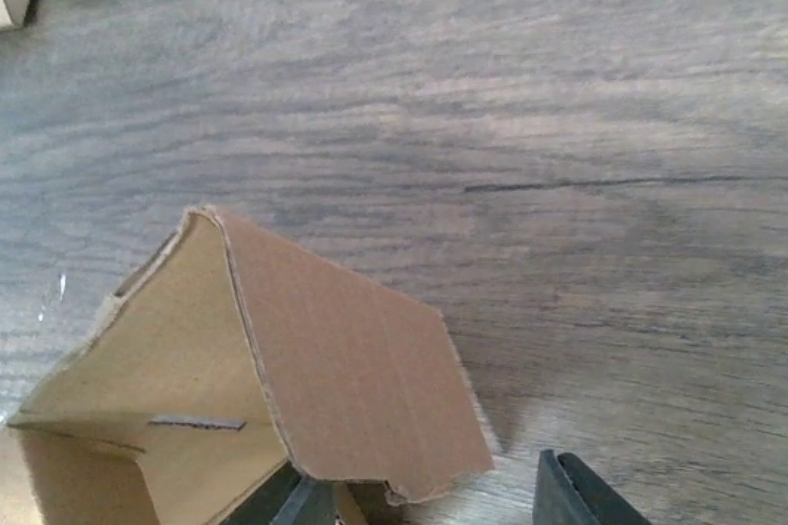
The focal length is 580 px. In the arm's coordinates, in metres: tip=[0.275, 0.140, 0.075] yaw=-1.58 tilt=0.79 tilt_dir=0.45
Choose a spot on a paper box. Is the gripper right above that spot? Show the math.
Paper box: pixel (150, 394)
Spot straight below the gripper: (535, 465)
Gap right in the image ≈ -0.061 m
Gap up in the image ≈ 0.015 m
Image right, in the arm's axes = (cos(yaw), sin(yaw)) = (cos(-1.58), sin(-1.58)) = (-0.009, -1.000)
Image up, in the arm's axes = (-sin(yaw), cos(yaw)) = (1.000, -0.009)
Move = gap right × image right + gap up × image up = -0.061 × (-0.009, -1.000) + 0.015 × (1.000, -0.009) = (0.016, 0.061) m
Goal = tip + move = (0.275, 0.140) + (0.016, 0.061) = (0.291, 0.201) m
Distance to move = √(0.016² + 0.061²) = 0.063 m
Lined up (within 0.02 m)? 0.063 ≥ 0.02, so no
